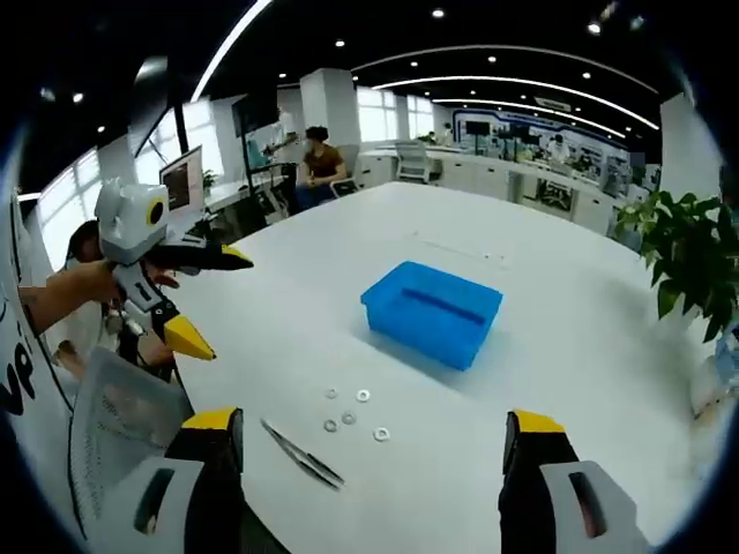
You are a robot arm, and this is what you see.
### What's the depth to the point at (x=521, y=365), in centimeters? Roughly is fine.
About 27 cm.

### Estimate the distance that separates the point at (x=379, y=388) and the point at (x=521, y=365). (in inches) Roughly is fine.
7 in

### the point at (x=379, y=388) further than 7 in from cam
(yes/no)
Yes.

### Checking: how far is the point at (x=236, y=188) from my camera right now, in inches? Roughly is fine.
Depth: 84 in.

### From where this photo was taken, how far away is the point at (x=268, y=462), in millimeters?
Roughly 198 mm from the viewpoint.

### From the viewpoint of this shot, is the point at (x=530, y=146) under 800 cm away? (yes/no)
Yes.

